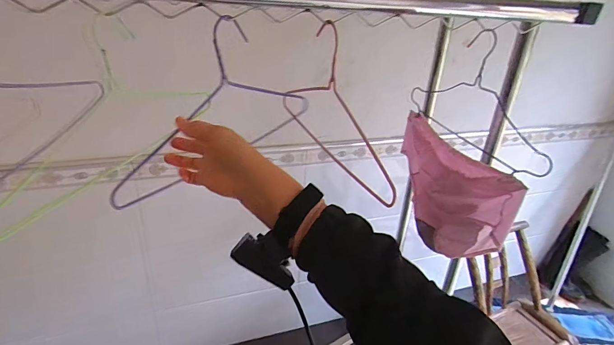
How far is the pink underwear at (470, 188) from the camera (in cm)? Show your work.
Endpoints: (401, 149), (513, 223)
True span ≈ 29.1 cm
Apparent span = √((513 − 401)² + (223 − 149)²) = 134 px
Focal length ≈ 360 px
Depth = focal length × true span / apparent span = 360 × 29.1 / 134 = 78.2 cm
